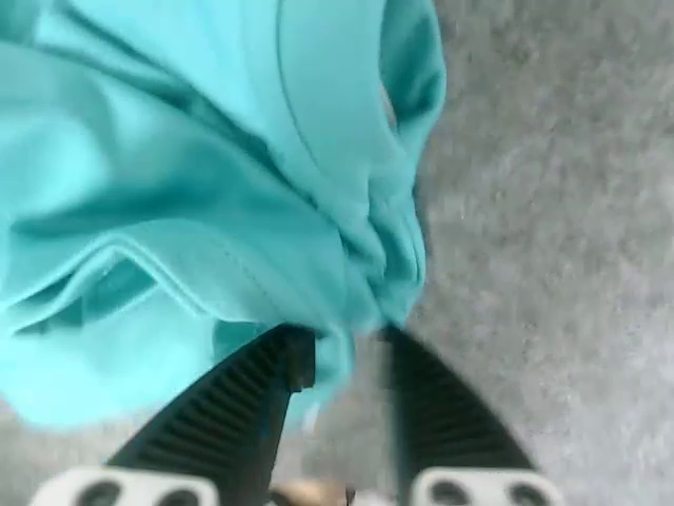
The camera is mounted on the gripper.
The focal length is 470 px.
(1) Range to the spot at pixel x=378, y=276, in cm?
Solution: Somewhere near 14.3 cm.
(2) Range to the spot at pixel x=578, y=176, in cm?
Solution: Somewhere near 14.4 cm.
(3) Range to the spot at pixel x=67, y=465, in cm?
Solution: Somewhere near 23.8 cm.
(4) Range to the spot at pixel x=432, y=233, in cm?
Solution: Somewhere near 15.5 cm.
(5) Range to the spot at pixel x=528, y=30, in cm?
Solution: Somewhere near 12.2 cm.
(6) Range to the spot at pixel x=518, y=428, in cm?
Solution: Somewhere near 19.8 cm.
